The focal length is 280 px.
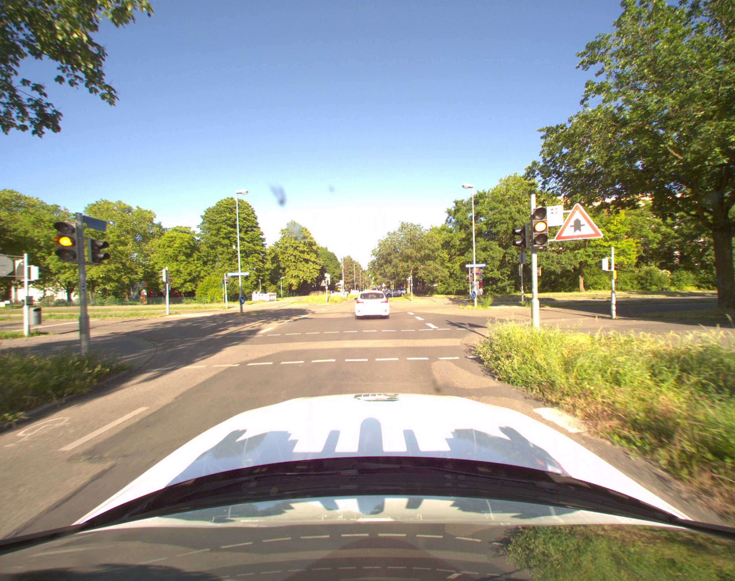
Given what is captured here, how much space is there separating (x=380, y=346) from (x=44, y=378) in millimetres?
6069

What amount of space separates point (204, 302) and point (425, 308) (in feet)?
87.1

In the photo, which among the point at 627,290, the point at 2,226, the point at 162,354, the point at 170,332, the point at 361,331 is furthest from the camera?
the point at 627,290

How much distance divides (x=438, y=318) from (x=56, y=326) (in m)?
21.1

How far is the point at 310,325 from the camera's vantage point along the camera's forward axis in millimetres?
12315

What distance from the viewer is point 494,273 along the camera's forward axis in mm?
39866

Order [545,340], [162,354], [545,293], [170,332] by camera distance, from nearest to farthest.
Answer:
[545,340] → [162,354] → [170,332] → [545,293]

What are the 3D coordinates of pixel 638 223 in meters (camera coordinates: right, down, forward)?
(42.51, -10.31, 43.95)

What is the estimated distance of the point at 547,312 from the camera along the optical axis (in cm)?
1635

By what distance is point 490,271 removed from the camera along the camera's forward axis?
40.0 metres

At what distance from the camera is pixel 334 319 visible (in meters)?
14.7

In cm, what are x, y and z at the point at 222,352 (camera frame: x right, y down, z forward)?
(-402, 168, 739)

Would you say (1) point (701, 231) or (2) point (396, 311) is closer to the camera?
(1) point (701, 231)

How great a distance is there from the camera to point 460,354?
6400 millimetres

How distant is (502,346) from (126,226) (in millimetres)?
64948

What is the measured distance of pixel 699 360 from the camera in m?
3.51

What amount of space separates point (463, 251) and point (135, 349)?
4617 centimetres

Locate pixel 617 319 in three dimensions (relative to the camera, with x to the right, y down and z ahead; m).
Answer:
(11.24, 1.40, 12.62)

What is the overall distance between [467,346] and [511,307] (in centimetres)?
1494

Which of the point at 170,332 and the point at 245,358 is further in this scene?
the point at 170,332

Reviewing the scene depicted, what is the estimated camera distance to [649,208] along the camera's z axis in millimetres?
15243

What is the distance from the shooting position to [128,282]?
33.7 meters

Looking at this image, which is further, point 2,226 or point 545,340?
point 2,226
